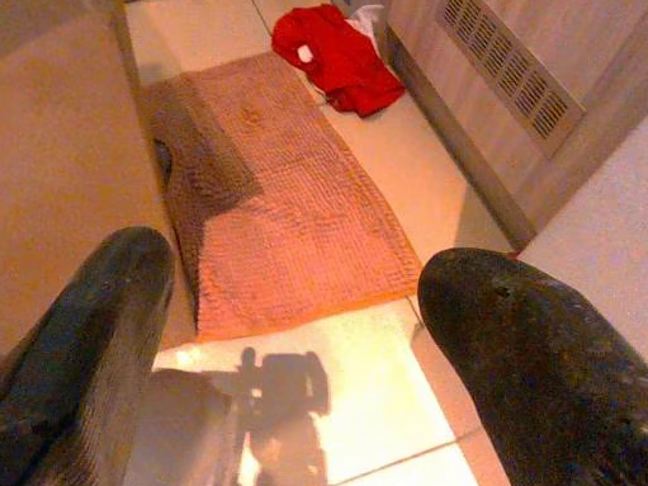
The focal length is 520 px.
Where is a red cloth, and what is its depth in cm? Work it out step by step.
Position in the image: (348, 71)
Edge pixels: (314, 83), (362, 34)
Size in the image = sqrt((362 - 314)^2 + (83 - 34)^2) = 69 px
Physical size ≈ 12.7 cm
Depth = focal length * physical size / size in the image = 520 * 12.7 / 69 = 95.7 cm
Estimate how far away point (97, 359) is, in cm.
6.5
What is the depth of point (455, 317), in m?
0.09
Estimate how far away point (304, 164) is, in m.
0.82
